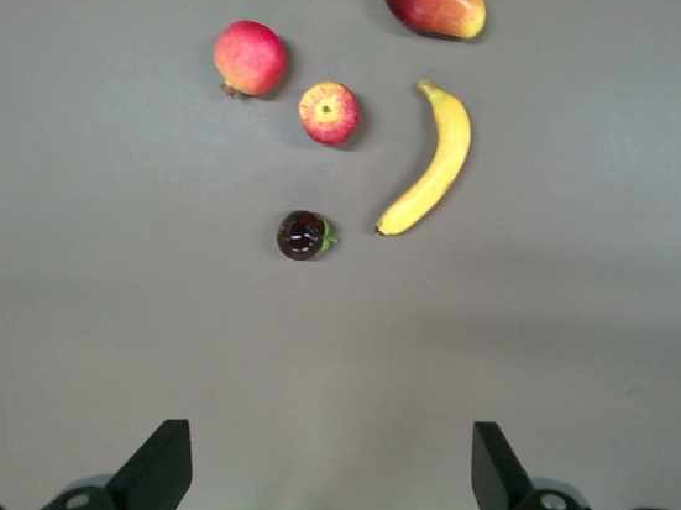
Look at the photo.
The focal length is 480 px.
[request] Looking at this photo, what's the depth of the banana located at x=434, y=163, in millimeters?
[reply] 564 mm.
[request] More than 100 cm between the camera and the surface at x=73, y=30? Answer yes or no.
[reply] No.
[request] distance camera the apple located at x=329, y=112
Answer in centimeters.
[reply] 53.9 cm.
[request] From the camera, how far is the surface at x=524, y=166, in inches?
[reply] 23.2 in.
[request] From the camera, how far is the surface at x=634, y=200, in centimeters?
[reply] 58.1 cm.
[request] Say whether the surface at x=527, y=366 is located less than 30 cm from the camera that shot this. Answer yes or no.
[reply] No.
